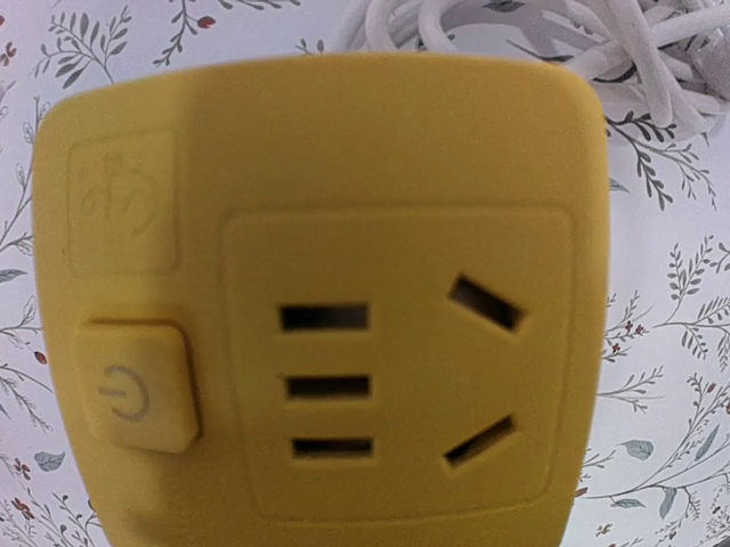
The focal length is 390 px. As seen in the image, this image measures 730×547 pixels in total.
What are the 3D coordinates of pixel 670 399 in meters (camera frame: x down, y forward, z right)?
(0.060, 0.137, 0.141)

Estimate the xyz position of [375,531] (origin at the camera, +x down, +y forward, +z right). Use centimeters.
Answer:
(2.6, 3.2, 0.1)

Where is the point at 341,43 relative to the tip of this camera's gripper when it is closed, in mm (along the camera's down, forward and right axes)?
(-125, 17, -9)

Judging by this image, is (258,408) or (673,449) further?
(673,449)

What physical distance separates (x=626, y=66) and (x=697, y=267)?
0.089 meters

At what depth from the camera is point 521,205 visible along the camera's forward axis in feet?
0.095

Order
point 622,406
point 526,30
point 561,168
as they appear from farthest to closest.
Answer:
point 622,406
point 526,30
point 561,168

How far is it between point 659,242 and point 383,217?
0.148 meters

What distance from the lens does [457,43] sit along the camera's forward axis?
0.110 metres

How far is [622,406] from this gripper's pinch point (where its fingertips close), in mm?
116

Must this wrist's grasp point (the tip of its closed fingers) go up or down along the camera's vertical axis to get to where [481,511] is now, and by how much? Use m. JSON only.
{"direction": "up", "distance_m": 0.029}

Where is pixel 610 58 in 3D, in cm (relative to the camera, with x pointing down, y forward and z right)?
(-7.9, 11.1, 9.1)

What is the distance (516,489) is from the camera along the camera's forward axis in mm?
32

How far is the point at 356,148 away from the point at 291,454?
0.026 metres

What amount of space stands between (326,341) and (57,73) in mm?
166

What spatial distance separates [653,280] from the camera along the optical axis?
12.6 centimetres

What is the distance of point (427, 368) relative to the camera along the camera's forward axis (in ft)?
0.099

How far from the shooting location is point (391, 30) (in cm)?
10.9

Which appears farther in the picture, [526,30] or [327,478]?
[526,30]

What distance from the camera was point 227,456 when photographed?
31mm

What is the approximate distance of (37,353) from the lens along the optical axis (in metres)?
0.127

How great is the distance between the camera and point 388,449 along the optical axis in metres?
0.031

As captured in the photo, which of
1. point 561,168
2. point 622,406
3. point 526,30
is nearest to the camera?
point 561,168

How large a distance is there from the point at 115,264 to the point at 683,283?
0.184m

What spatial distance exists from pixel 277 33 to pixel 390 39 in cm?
3.7

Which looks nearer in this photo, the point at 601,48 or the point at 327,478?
the point at 327,478

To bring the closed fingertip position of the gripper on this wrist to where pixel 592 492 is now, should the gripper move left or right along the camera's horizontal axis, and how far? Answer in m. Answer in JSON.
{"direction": "right", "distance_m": 0.107}
